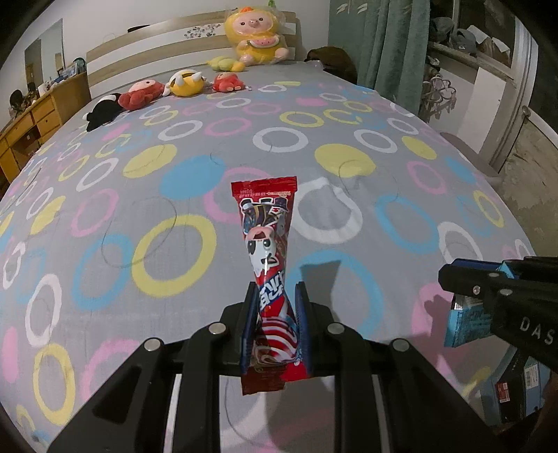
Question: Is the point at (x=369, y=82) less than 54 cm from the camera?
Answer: no

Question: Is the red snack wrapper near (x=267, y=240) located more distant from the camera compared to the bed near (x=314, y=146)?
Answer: no

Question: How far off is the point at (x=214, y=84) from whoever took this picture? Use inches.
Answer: 24.9

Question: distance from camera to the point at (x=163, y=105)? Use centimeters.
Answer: 56.7

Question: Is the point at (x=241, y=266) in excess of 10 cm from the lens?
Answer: yes

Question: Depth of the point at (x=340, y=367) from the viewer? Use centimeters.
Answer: 5.8

